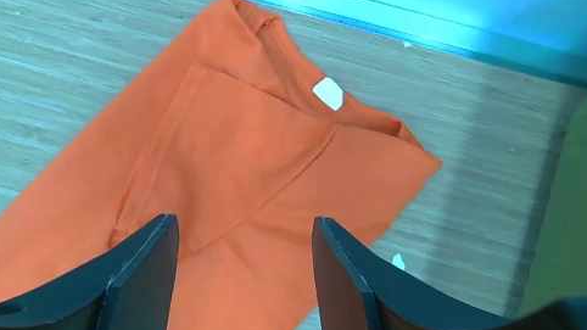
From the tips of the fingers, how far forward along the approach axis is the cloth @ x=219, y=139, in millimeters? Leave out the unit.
184
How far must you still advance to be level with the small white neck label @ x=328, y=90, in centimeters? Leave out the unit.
21.1
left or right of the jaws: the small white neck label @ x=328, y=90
right
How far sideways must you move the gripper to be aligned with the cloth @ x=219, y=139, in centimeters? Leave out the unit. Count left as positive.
2.3
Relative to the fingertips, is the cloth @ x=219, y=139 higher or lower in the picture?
higher
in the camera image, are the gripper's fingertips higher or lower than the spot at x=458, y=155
lower
